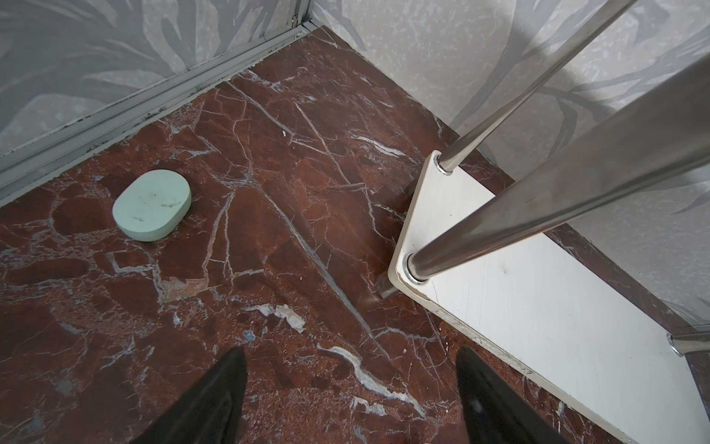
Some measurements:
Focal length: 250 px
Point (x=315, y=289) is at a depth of 0.255 metres.
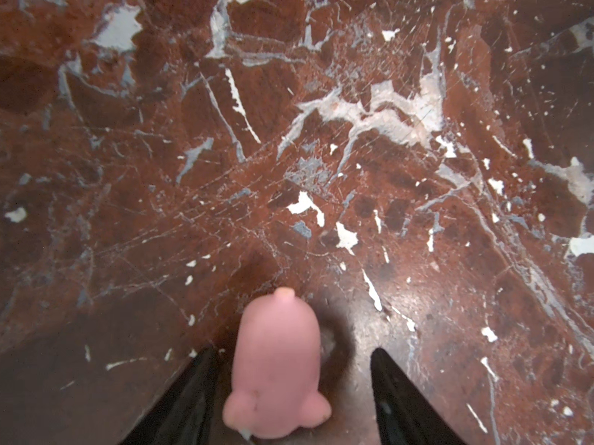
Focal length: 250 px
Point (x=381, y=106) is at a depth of 0.118 metres.
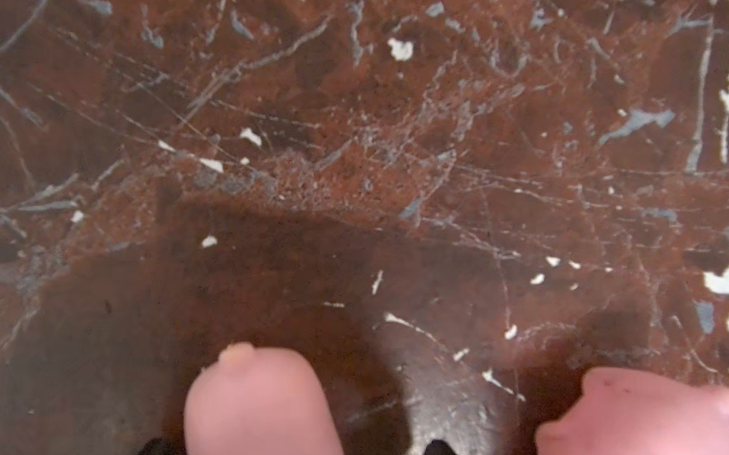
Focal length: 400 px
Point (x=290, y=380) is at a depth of 0.078 metres.
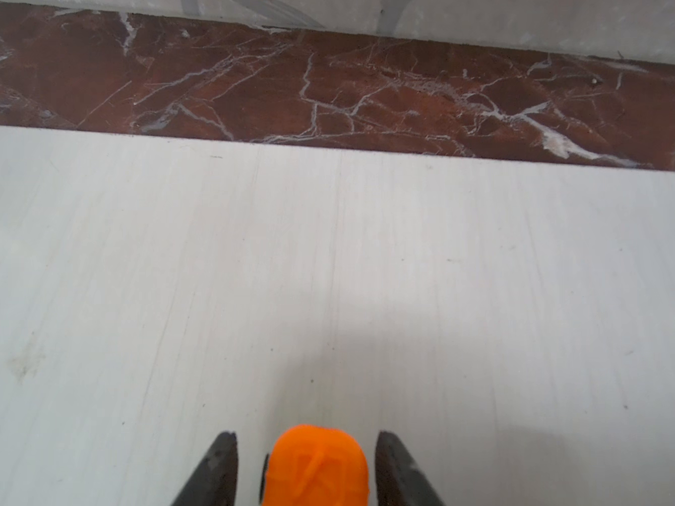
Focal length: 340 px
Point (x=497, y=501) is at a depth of 0.113 metres.
